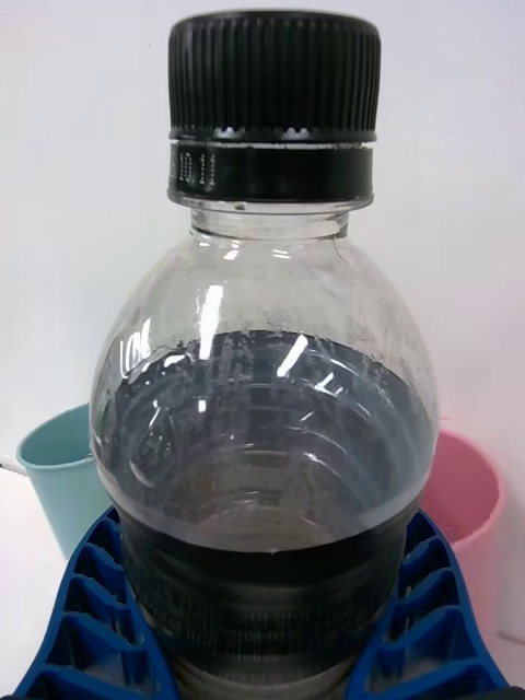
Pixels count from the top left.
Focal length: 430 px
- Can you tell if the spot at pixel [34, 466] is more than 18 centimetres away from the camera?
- yes
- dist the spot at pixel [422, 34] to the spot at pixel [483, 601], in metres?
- 0.386 metres
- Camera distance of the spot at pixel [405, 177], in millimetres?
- 317 millimetres
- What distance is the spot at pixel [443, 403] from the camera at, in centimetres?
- 36.3 centimetres
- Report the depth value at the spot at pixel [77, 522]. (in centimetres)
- 45.7 centimetres
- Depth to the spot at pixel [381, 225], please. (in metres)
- 0.337 metres
